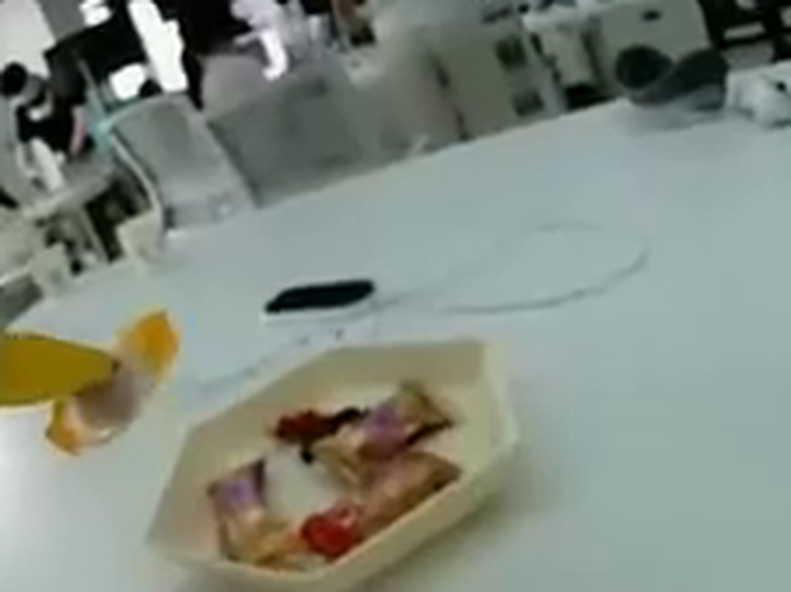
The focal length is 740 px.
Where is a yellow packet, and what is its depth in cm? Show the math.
Pixel: (89, 418)
Edges: (60, 447), (173, 328)
Size in pixels = sqrt((173 - 60)^2 + (447 - 328)^2) = 164 px
True size: about 6.2 cm
Distance = focal length * true size / size in pixels = 740 * 6.2 / 164 = 28.0 cm
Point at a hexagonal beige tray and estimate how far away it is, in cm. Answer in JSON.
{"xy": [456, 373], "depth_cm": 42.9}
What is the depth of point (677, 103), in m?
0.727
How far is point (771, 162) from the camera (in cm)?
55.3
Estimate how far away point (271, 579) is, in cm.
31.9
